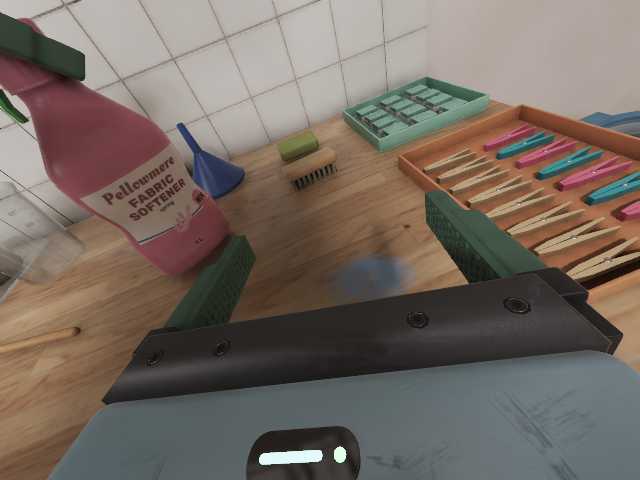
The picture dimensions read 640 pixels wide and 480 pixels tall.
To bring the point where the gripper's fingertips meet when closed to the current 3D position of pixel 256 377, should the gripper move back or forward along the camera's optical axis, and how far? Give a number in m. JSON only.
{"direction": "back", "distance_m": 0.097}

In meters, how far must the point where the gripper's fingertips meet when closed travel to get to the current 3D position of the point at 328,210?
0.21

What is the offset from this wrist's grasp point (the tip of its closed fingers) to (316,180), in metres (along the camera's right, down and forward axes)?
(-0.014, -0.093, 0.260)

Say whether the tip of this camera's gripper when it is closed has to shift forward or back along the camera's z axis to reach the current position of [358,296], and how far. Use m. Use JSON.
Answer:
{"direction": "forward", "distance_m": 0.097}

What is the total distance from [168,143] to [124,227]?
0.338 ft

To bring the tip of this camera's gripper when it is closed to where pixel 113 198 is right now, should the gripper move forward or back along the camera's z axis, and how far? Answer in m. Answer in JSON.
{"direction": "forward", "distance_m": 0.087}

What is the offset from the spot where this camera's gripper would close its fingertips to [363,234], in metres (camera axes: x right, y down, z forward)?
(0.047, 0.000, 0.153)

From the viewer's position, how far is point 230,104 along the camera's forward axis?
504mm

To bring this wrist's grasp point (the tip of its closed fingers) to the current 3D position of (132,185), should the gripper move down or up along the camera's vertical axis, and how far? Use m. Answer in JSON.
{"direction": "up", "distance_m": 0.048}

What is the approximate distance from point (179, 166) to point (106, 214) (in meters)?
0.09

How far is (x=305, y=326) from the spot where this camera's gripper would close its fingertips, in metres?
0.09

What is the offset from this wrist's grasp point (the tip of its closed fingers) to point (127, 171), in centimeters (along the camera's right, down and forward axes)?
(-19.6, -6.0, 8.7)

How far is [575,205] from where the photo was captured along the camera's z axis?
249 mm

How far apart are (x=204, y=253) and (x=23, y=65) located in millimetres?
220

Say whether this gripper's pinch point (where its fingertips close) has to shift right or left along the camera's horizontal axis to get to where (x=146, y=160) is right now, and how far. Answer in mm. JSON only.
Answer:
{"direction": "left", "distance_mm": 185}

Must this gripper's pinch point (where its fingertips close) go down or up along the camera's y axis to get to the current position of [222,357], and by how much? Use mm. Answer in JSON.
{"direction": "down", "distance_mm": 37}

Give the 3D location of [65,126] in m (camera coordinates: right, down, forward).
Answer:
(-0.213, -0.095, 0.204)

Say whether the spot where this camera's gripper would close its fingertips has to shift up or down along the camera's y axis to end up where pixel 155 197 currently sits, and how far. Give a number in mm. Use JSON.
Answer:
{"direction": "up", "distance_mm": 39}

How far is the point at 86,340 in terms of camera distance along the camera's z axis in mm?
312

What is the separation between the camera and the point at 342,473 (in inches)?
1.43
